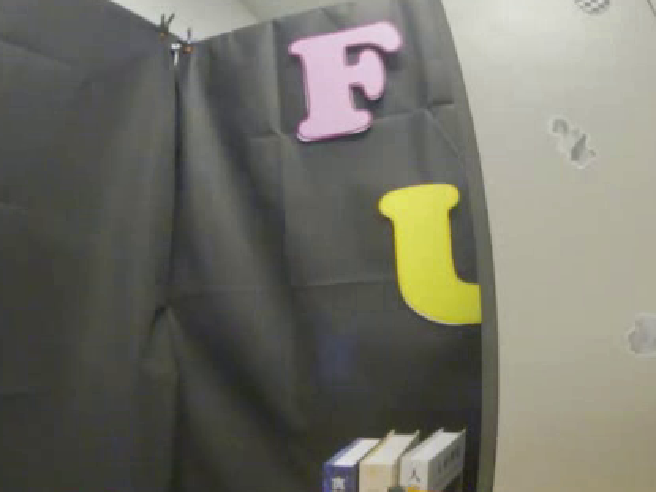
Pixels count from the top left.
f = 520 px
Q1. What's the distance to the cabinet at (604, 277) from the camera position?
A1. 0.500 m

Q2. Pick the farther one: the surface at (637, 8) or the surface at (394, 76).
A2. the surface at (394, 76)

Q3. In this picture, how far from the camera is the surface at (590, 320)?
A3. 0.502 m

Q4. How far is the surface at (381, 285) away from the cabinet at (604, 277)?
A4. 0.780 m

